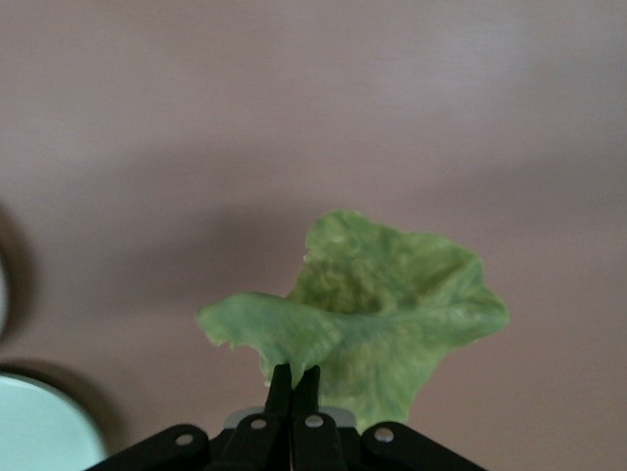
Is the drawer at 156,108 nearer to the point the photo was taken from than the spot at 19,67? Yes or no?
I'd need a view that shows the drawer, and this one doesn't.
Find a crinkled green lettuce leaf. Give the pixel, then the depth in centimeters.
373,310, 17 centimeters
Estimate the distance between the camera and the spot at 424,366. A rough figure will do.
That's 16 centimeters.
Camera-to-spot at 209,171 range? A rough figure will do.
38 centimeters from the camera.
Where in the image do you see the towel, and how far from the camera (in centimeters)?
I can't spot any towel.
